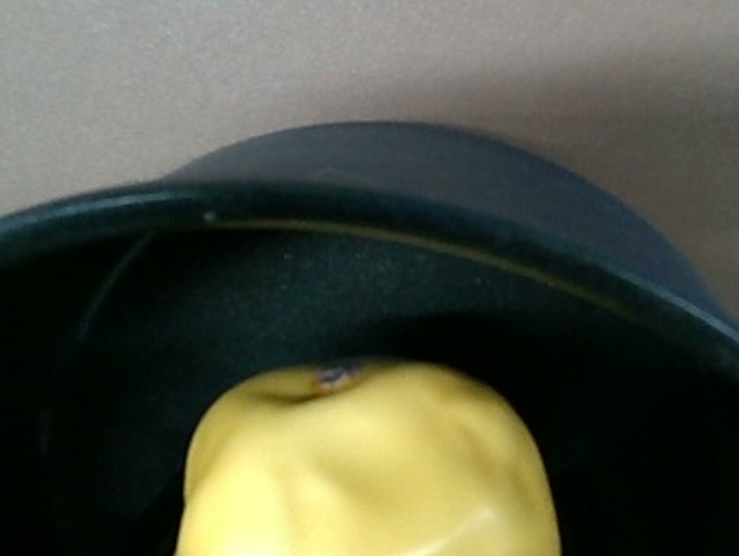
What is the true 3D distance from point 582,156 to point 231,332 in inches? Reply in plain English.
3.1 in or so.
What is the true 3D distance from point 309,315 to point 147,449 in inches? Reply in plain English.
1.9 in or so.
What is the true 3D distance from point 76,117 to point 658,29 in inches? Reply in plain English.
4.6 in or so.
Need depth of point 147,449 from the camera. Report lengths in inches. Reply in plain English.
7.3 in or so.
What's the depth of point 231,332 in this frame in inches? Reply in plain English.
6.9 in from the camera.
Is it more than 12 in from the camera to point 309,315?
No.
